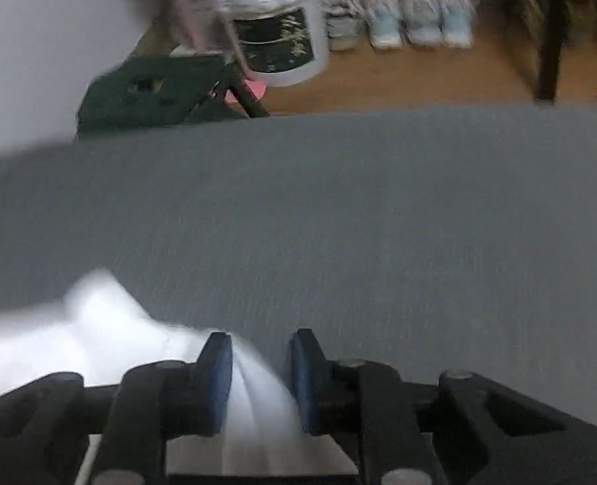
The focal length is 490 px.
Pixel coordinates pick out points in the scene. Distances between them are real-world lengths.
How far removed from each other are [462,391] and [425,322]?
0.211 feet

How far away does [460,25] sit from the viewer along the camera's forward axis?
1247mm

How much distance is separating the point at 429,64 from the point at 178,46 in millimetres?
843

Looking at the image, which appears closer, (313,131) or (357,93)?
(313,131)

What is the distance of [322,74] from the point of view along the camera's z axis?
51.44 inches

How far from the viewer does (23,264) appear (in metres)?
0.22

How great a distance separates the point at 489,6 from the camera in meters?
1.41

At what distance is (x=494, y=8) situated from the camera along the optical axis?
54.85 inches

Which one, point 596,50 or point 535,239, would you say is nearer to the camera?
point 535,239

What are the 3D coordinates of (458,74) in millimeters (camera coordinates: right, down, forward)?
(428, -442, 1207)

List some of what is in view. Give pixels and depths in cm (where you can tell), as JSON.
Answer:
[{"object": "grey table", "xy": [452, 232], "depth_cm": 17.5}, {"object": "white bucket", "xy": [278, 28], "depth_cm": 114.9}, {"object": "white garment", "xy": [4, 350]}]

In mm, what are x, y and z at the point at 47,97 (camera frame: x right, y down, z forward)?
(-604, -353, 1048)

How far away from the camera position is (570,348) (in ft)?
0.45

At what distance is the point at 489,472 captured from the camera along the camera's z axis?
0.06 metres

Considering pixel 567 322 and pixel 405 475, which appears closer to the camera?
pixel 405 475

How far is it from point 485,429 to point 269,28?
1.22 metres

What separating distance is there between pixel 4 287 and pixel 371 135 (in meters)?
0.19

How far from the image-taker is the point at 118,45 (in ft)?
4.34
